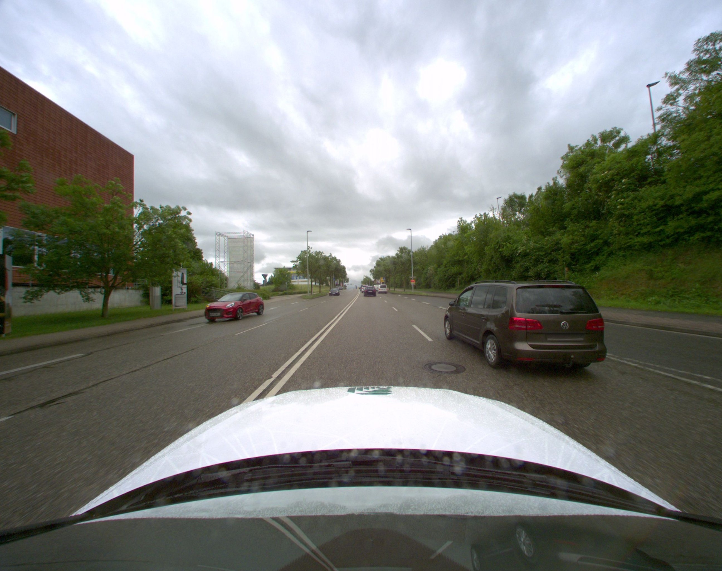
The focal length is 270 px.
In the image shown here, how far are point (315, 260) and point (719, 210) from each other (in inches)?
1711

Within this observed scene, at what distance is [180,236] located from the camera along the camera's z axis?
16.1m

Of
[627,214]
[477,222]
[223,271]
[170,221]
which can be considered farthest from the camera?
[223,271]

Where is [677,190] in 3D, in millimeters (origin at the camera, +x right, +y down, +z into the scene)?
(13028, -3869, 11299)

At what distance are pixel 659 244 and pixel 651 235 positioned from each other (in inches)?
23.7

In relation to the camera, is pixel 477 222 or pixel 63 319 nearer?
pixel 63 319

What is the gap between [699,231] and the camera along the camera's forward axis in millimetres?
10920

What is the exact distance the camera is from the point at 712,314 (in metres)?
8.94

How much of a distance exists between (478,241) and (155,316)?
28.2m

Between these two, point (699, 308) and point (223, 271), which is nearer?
point (699, 308)

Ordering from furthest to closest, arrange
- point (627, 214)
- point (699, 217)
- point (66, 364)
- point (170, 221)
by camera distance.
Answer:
1. point (170, 221)
2. point (627, 214)
3. point (699, 217)
4. point (66, 364)

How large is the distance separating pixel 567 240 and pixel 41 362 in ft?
77.9

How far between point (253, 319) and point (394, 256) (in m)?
34.6

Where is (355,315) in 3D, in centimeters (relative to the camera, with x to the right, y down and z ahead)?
(-53, 159, 1393)

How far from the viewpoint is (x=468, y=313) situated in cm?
603

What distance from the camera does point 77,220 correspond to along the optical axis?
13.6 meters

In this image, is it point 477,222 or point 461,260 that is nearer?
point 477,222

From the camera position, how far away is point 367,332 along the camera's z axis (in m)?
8.74

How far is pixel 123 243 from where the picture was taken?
1392 centimetres

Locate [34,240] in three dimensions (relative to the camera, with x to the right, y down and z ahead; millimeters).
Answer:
(-15451, -1979, 12588)

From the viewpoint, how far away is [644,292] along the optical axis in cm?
1251

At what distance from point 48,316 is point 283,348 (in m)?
19.3

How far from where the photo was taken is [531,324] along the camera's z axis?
4013 millimetres
